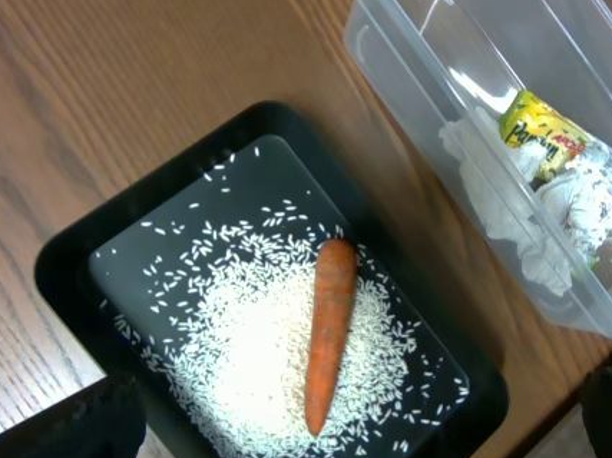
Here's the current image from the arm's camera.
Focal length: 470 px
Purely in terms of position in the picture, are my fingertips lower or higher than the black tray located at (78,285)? Lower.
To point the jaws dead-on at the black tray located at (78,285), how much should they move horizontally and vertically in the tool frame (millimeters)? 179 mm left, then 88 mm down.
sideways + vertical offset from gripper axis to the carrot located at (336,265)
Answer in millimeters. 15 mm left, then 85 mm down.
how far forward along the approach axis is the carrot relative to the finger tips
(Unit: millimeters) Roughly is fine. 198 mm.
